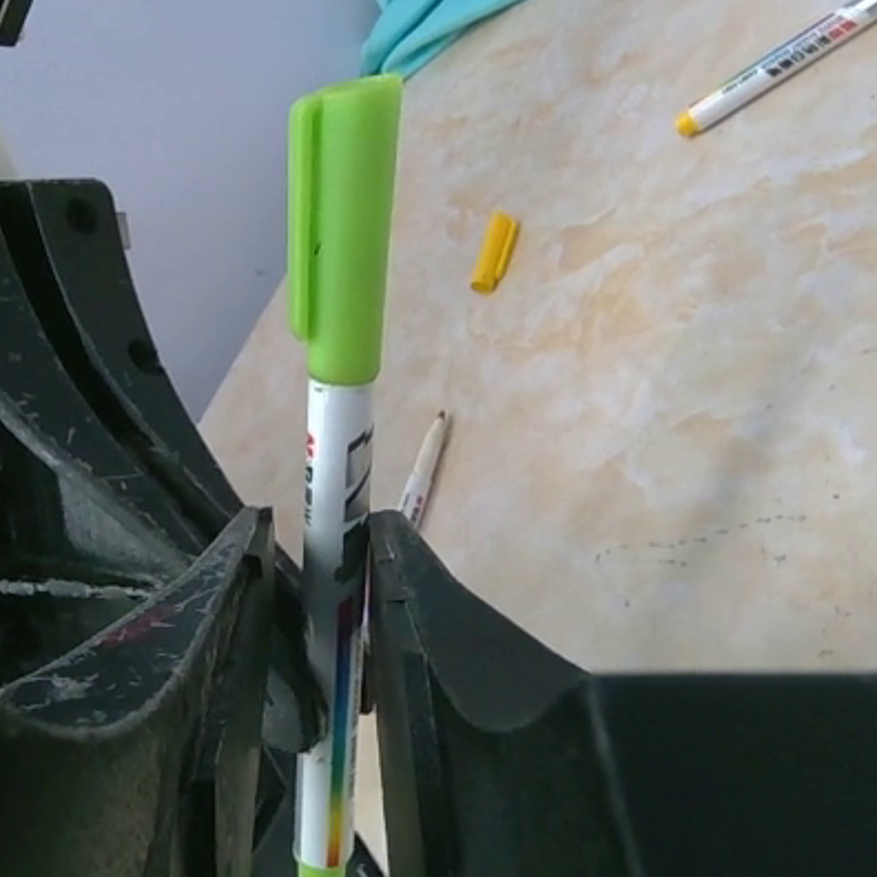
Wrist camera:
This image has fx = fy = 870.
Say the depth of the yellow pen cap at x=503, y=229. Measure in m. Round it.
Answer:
0.41 metres
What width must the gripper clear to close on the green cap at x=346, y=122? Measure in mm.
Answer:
14 millimetres
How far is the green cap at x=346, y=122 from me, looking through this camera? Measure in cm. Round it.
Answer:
11 centimetres
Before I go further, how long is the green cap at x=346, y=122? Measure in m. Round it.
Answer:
0.04 metres
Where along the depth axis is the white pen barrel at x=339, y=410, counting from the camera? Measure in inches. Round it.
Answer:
5 inches
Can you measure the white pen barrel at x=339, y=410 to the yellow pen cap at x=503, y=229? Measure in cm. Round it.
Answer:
31 centimetres
